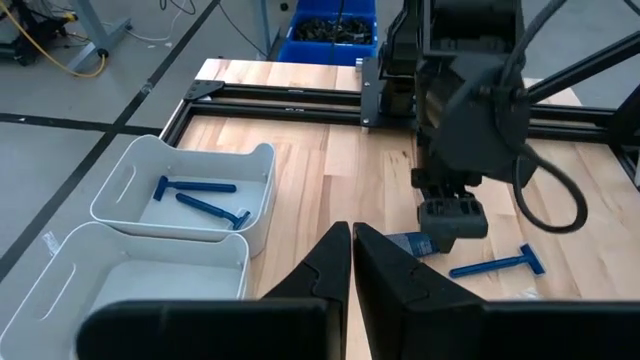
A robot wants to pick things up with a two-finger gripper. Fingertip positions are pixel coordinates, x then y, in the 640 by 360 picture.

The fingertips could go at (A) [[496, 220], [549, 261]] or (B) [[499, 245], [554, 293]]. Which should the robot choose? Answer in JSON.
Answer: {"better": "B", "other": "slips"}

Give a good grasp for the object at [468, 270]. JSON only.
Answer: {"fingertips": [[491, 255], [500, 280]]}

